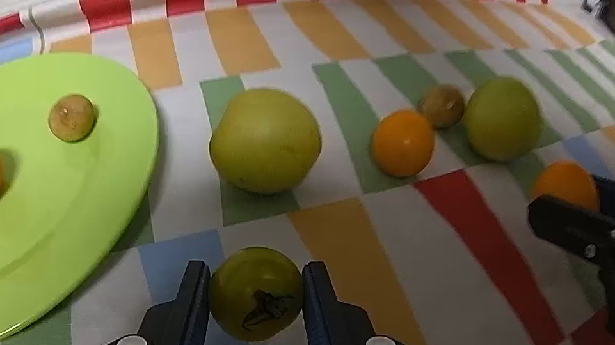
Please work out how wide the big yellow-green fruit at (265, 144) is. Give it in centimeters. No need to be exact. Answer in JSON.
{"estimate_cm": 4}
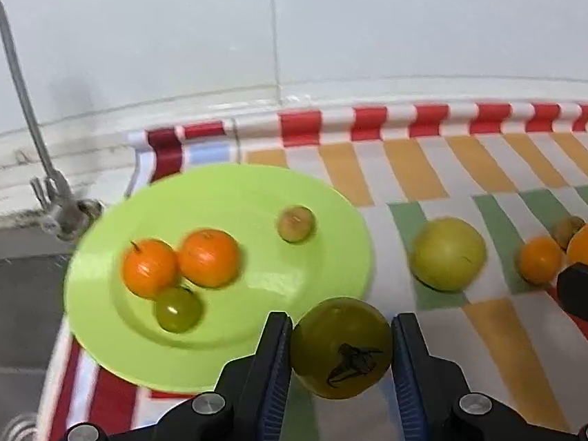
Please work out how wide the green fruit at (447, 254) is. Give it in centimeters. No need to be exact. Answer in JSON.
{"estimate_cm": 5}
